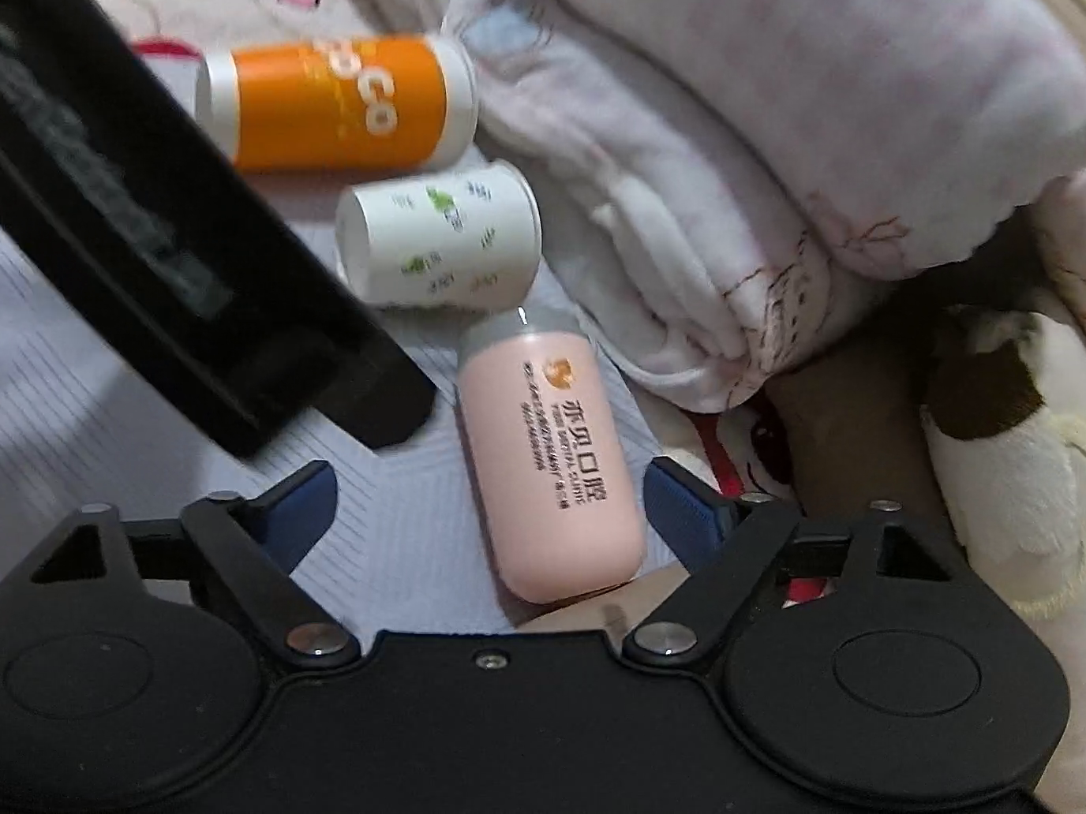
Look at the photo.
From the camera's point of view, which is nearer: the grey lid at pixel x=527, y=320 or the beige bottle at pixel x=553, y=480?
The beige bottle.
How wide is the beige bottle at pixel x=553, y=480, for grasping purposes?
Approximately 5.8 centimeters.
distance the grey lid at pixel x=527, y=320 and the beige bottle at pixel x=553, y=480
Approximately 6.7 centimeters.
